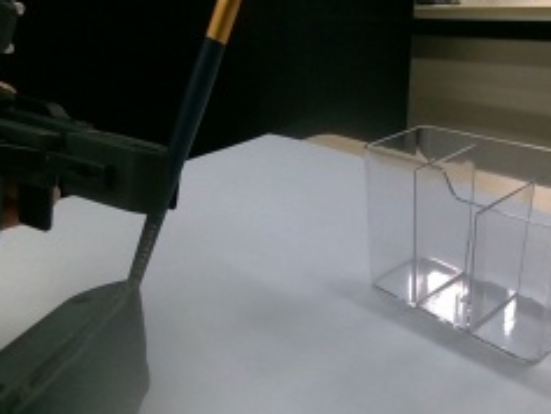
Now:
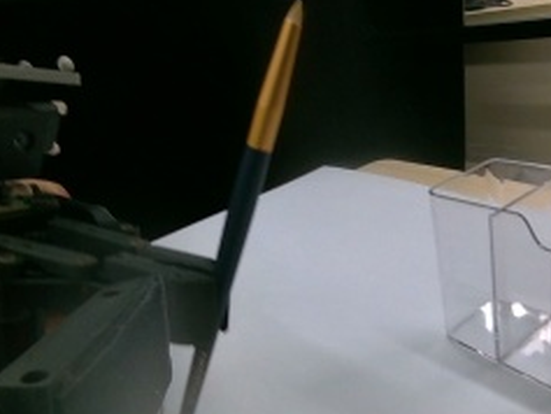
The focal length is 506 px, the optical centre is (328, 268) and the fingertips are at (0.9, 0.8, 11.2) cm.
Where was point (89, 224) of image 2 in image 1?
[45, 116]
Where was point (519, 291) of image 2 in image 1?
[436, 248]
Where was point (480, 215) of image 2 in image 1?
[406, 172]
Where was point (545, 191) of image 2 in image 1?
[466, 161]
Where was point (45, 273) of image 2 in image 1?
[9, 141]
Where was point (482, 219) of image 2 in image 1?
[408, 176]
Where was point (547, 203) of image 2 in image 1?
[467, 176]
